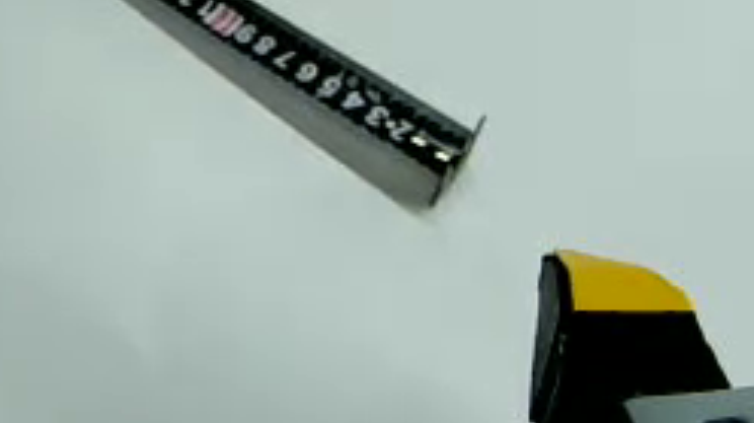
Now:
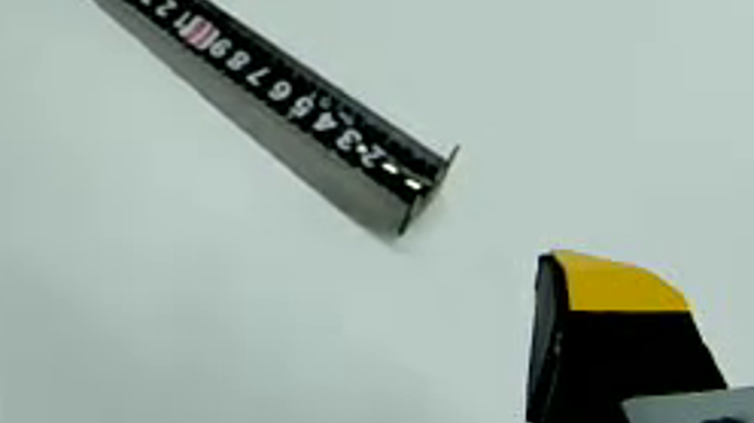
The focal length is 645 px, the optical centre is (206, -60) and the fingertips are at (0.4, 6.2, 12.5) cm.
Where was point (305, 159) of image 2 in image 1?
[334, 137]
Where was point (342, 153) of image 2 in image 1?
[371, 129]
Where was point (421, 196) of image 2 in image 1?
[450, 167]
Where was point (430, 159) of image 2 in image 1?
[457, 131]
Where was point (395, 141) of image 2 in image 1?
[423, 115]
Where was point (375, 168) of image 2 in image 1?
[404, 142]
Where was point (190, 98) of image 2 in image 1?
[215, 84]
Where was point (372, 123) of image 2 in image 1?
[399, 99]
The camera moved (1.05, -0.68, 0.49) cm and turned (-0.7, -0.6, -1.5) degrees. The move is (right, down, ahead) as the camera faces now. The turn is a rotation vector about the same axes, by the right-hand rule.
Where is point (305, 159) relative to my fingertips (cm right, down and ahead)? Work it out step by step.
Match in image 1: (334, 137)
Lens distortion: small
Without the rotation = (334, 137) rotated by (0.7, 0.6, 1.5) degrees = (335, 132)
Shift in x = 335 − 305 = 30 px
Pixels from centre = 335 − 206 = 129 px
Depth = (focal length × move right − pixels from centre × move ahead) / shift = (645 × 1.05 − 129 × 0.49) / 30 = (677.25 − 63.21) / 30 = 614.04 / 30 = 20.5 cm
Right of the camera ≈ 3.3 cm
Down from the camera ≈ 7.3 cm
Offset = (right, down, depth) − fingertips = (3.3, 7.3, 20.5) − (0.4, 6.2, 12.5) = (2.9, 1.1, 8.0) cm
Between the fingers? no
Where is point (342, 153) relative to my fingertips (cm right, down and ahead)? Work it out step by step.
Match in image 1: (371, 129)
Lens distortion: small
Without the rotation = (371, 129) rotated by (0.7, 0.6, 1.5) degrees = (373, 125)
Shift in x = 373 − 342 = 31 px
Pixels from centre = 373 − 206 = 167 px
Depth = (focal length × move right − pixels from centre × move ahead) / shift = (645 × 1.05 − 167 × 0.49) / 31 = (677.25 − 81.83) / 31 = 595.42 / 31 = 19.2 cm
Right of the camera ≈ 4.3 cm
Down from the camera ≈ 6.7 cm
Offset = (right, down, depth) − fingertips = (4.3, 6.7, 19.2) − (0.4, 6.2, 12.5) = (3.9, 0.5, 6.7) cm
Between the fingers? no
